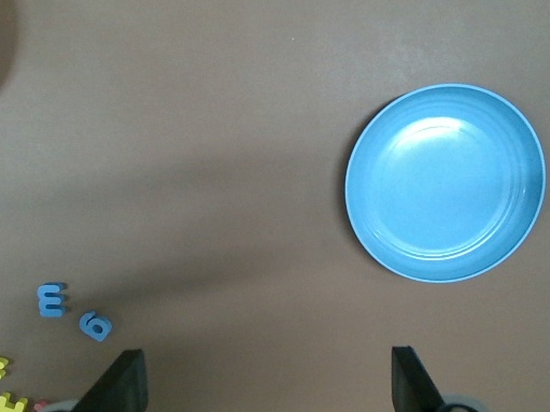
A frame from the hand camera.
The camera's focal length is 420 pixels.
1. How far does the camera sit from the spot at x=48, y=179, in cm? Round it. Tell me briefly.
Somewhere near 44 cm.
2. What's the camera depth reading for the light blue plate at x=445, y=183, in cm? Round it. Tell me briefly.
Its depth is about 42 cm.
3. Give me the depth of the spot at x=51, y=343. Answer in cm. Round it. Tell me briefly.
The spot at x=51, y=343 sits about 48 cm away.
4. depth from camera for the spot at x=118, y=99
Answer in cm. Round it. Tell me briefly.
Estimated at 42 cm.
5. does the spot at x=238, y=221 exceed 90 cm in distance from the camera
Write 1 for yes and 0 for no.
0
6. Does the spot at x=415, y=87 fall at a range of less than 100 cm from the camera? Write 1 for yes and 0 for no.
1
